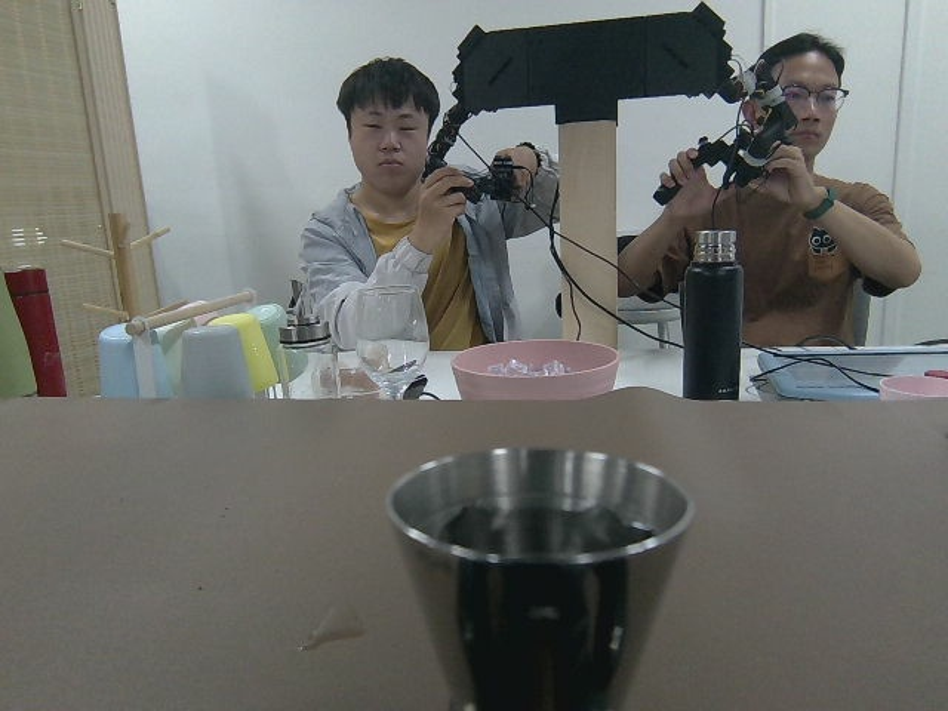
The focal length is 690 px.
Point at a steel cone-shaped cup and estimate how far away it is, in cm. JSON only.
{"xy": [505, 613], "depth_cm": 15.1}
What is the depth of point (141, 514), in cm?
41.3
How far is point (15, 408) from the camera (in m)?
0.680
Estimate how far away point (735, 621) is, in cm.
28.1
